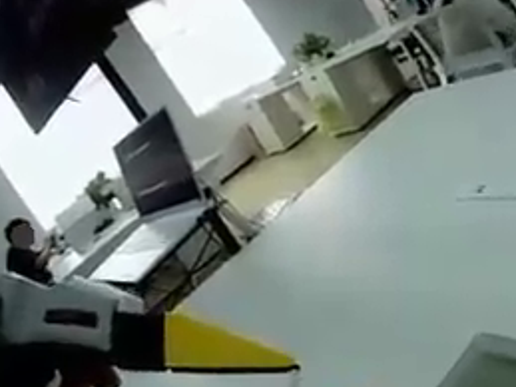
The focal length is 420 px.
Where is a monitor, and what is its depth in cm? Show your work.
Pixel: (158, 172)
Edge pixels: (139, 126), (172, 205)
Size in pixels = √((172 - 139)² + (205 - 126)²) = 86 px
Real size ≈ 21.7 cm
Depth = focal length × real size / size in pixels = 420 × 21.7 / 86 = 106.0 cm
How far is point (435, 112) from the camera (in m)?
0.937
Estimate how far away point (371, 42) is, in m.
3.426
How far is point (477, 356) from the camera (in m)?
0.306
